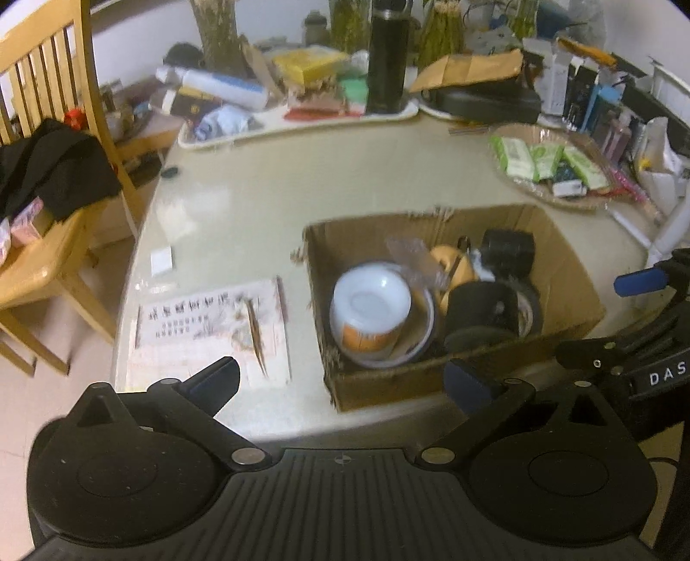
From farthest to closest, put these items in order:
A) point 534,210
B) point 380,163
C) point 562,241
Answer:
point 380,163 > point 534,210 > point 562,241

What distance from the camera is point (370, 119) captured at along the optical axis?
480 millimetres

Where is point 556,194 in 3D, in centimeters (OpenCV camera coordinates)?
(31.0, -13.5, 37.7)

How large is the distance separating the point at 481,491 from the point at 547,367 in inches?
10.64

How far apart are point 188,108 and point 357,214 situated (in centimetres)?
39.5

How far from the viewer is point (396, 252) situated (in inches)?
10.32

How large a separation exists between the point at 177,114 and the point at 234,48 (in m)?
0.178

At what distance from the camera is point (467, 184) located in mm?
406

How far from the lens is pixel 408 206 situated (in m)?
0.376

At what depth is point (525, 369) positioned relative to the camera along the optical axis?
24.9 cm

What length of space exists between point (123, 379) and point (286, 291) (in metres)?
0.188

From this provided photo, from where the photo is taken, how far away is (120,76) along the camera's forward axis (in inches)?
30.27

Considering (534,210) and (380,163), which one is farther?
(380,163)

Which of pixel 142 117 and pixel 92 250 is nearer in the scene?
pixel 142 117

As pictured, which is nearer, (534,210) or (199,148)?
(534,210)

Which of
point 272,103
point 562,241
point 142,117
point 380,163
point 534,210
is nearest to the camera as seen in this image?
point 562,241

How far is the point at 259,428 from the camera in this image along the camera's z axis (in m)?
0.233

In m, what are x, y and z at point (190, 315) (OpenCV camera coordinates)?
(-0.149, 0.026, 0.290)

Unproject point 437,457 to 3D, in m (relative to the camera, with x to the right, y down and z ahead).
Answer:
(0.020, 0.037, 0.061)

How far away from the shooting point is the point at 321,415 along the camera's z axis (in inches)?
9.45

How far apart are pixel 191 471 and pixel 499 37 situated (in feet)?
2.972

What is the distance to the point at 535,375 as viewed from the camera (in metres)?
0.253

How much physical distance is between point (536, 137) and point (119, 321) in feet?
2.313
